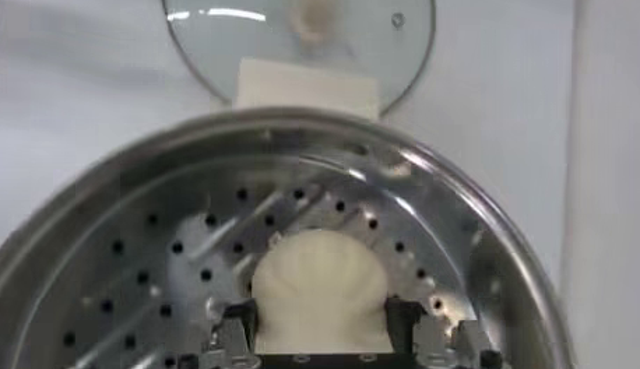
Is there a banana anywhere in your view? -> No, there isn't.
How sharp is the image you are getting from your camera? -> It is rather soft and blurry, with little fine detail.
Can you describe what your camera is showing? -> Black and grey gripper fingers are at a pale, bun-like object in a shiny metal steamer pan with holes in its base, with a round glass lid lying on a white surface behind it.
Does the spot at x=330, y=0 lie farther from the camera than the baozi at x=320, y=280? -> yes
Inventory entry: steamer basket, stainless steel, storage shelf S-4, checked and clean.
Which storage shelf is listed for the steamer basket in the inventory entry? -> Shelf S-4
